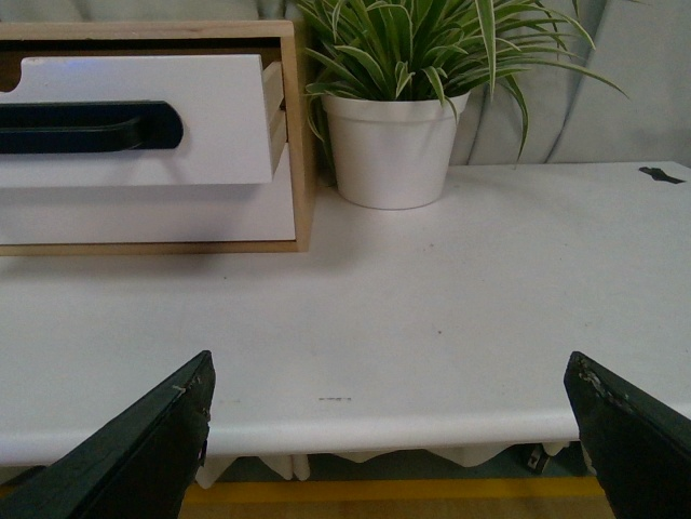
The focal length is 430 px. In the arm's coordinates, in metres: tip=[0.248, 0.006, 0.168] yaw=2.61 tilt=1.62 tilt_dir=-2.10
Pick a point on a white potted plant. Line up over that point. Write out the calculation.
White potted plant: at (394, 146)
Spot straight below the gripper: below the image
Error right in the image ≈ 0.043 m
Error up in the image ≈ 0.410 m
Image right, in the arm's axes = (cos(yaw), sin(yaw)) = (cos(2.61), sin(2.61)) = (-0.862, 0.507)
Image up, in the arm's axes = (-sin(yaw), cos(yaw)) = (-0.507, -0.862)
Move = error right × image right + error up × image up = 0.043 × (-0.862, 0.507) + 0.410 × (-0.507, -0.862) = (-0.245, -0.332) m
Goal = tip + move = (0.248, 0.006) + (-0.245, -0.332) = (0.003, -0.326) m
Length of the move = √((-0.245)² + (-0.332)²) = 0.413 m
Lined up already (within 0.02 m)? 0.413 ≥ 0.02, so no
